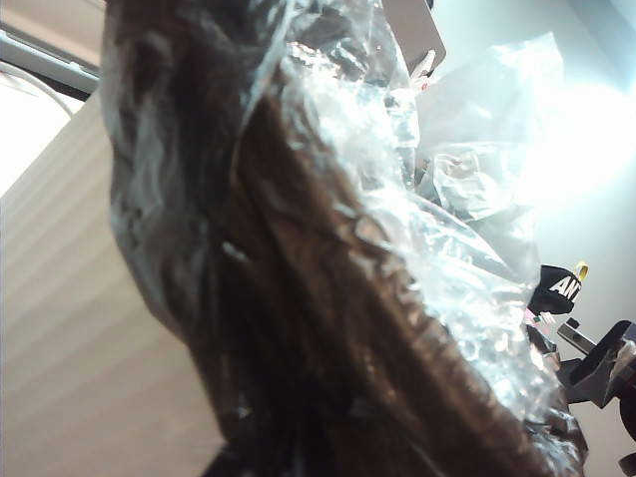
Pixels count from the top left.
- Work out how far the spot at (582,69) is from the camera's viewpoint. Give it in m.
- About 4.56 m.
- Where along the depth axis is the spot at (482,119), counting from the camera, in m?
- About 0.19 m.
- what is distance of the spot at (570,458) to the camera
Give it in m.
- About 0.16 m.
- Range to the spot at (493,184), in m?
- About 0.20 m.
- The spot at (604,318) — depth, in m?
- About 4.46 m.
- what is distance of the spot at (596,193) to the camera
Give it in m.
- About 4.51 m.
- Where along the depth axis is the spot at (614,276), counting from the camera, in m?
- About 4.44 m.
